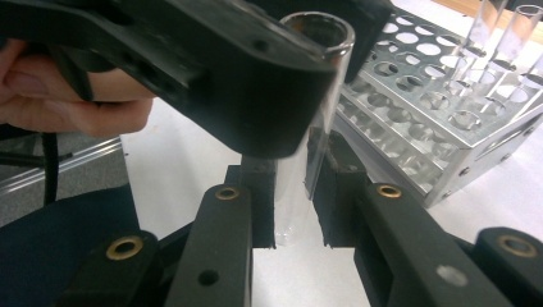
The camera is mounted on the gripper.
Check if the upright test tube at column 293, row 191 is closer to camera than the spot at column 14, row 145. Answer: Yes.
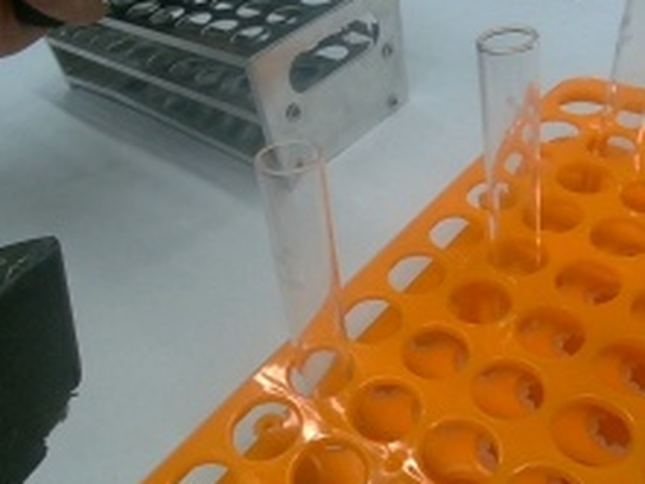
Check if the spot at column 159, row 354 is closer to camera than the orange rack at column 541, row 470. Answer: No.
